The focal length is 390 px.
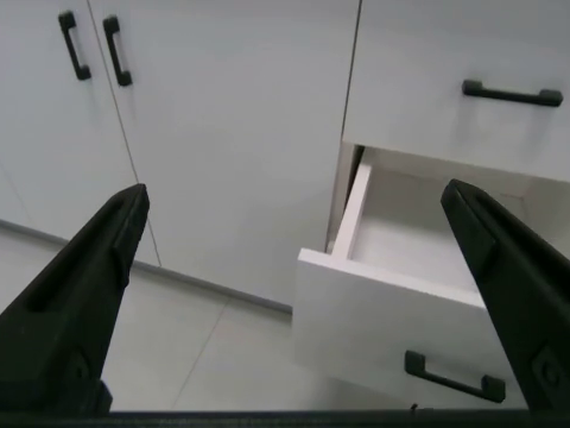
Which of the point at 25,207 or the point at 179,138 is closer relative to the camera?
the point at 179,138

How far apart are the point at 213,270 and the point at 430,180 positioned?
47.3cm

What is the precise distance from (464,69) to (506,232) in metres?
0.42

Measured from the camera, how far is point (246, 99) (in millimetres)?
563

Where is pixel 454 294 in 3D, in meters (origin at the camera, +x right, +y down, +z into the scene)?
(0.159, 0.076, 0.370)

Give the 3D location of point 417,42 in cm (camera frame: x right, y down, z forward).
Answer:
(15.2, -19.8, 45.7)

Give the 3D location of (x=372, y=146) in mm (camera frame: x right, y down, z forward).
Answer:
(132, -101, 597)

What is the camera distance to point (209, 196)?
2.295ft

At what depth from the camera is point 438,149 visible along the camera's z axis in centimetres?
52.6

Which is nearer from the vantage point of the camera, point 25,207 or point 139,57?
point 139,57

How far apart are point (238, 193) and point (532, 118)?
0.43 m

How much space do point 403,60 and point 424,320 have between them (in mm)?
302

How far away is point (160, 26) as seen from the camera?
533mm

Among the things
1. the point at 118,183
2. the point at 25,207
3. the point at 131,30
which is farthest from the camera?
the point at 25,207

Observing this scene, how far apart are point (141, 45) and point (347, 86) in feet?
0.99

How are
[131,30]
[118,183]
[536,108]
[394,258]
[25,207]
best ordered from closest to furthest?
[536,108], [131,30], [394,258], [118,183], [25,207]

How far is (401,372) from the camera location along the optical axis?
0.46 metres

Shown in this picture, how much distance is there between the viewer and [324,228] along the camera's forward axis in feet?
2.18

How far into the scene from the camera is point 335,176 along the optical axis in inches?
23.60

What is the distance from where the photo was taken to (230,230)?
733 millimetres

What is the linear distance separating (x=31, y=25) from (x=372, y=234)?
63.7cm

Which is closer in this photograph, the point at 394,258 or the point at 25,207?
the point at 394,258

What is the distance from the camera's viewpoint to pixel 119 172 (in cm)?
73.2
